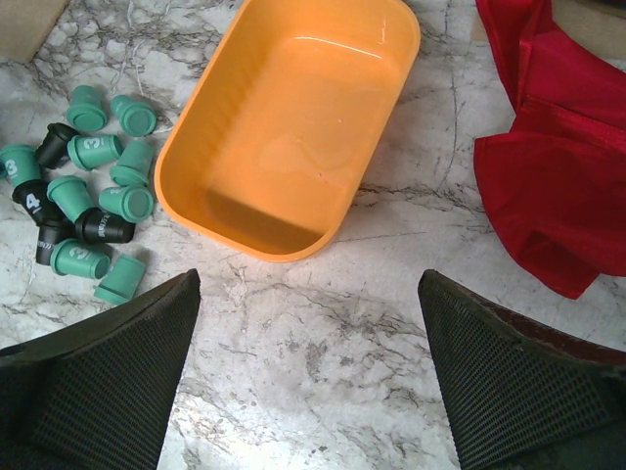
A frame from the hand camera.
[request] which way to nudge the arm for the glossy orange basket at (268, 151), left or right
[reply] left
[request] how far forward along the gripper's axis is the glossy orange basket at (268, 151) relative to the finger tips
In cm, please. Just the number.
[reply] 21.9
